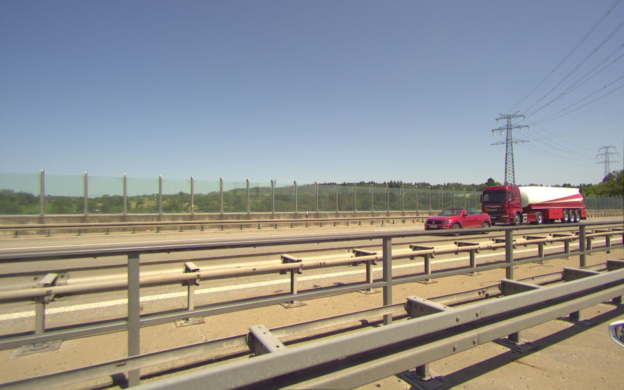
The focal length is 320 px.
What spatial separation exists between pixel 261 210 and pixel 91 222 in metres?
10.7

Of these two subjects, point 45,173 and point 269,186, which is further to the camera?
point 269,186

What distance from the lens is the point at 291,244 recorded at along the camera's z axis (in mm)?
12352

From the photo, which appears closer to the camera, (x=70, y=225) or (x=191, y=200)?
(x=70, y=225)

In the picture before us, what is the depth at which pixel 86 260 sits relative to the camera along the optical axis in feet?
29.1

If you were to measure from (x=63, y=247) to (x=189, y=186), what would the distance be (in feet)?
34.2

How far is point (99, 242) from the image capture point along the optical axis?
1393cm

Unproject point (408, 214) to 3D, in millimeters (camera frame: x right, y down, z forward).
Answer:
(9030, 1643, 30849)

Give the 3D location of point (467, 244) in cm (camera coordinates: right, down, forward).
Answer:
(293, 86, 613)

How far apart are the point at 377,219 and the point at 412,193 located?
5.86m

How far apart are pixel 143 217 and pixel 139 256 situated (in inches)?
484

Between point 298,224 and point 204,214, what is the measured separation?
280 inches

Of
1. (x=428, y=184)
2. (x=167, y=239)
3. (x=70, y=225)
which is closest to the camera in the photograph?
(x=167, y=239)

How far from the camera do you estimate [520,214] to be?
27504mm

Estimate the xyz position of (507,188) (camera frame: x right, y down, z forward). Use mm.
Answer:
(16643, -728, 27527)

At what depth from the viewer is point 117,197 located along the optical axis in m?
19.8

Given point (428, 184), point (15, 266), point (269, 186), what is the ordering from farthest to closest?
point (428, 184) > point (269, 186) > point (15, 266)

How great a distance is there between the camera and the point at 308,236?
15.9 m

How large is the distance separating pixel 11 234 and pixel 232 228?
11370 mm

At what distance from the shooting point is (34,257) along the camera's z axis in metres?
9.59

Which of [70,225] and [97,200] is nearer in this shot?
[70,225]

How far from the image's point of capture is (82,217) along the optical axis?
741 inches

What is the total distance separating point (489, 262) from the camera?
24.7ft
